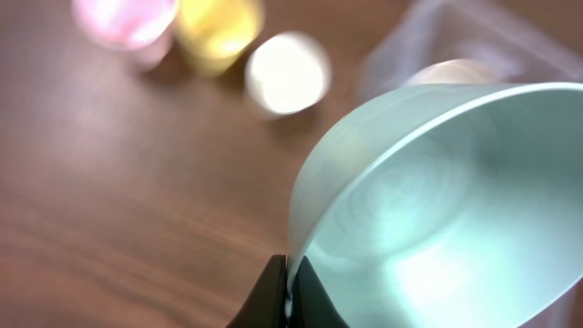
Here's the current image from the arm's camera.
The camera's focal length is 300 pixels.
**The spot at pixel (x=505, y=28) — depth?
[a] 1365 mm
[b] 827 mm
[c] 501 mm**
[c]

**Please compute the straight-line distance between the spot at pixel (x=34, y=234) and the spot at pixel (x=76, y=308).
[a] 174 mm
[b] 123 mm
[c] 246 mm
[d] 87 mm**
[d]

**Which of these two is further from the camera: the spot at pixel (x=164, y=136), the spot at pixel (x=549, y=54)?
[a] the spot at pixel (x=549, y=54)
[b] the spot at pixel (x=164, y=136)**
[a]

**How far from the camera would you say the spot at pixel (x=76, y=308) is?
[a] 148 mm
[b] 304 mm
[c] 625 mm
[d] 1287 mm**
[b]

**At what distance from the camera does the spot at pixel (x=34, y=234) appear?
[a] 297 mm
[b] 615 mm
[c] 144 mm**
[a]

